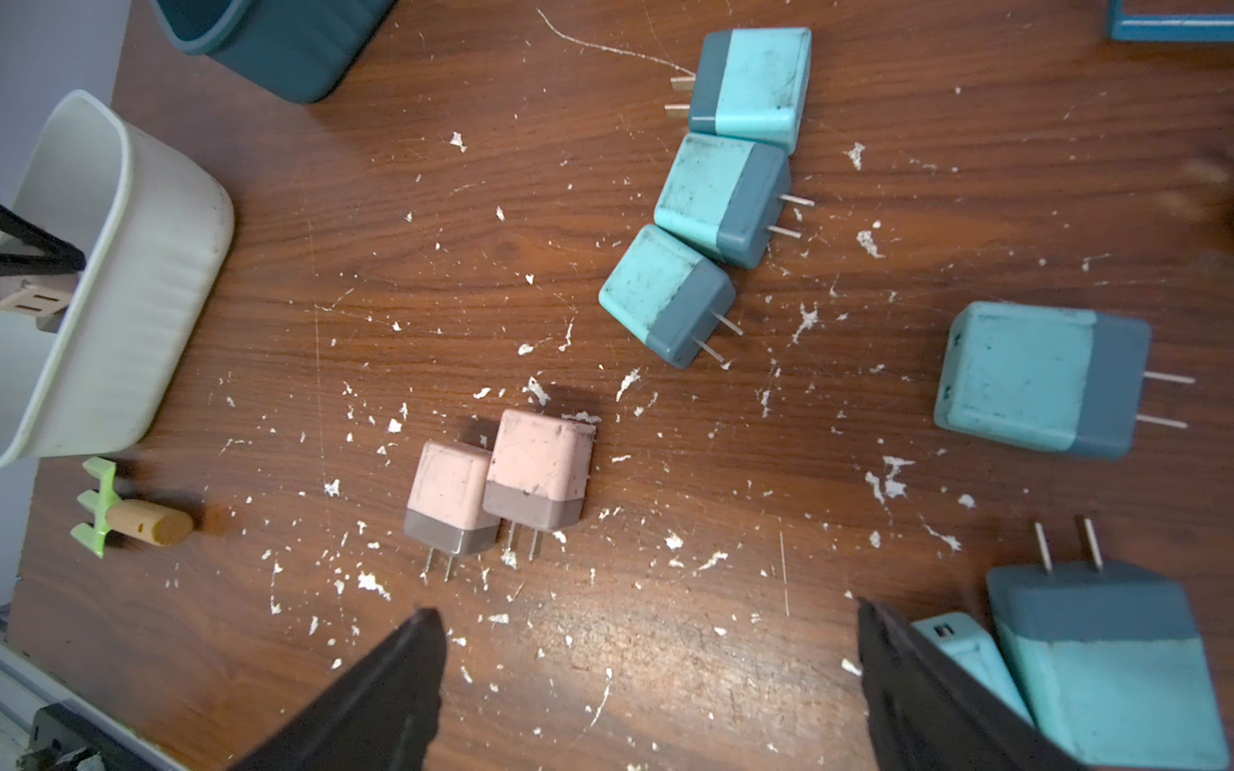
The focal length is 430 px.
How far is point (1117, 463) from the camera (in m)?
0.15
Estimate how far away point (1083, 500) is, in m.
0.15
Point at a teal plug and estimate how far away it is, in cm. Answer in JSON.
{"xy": [1043, 371], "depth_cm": 13.6}
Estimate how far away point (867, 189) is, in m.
0.18
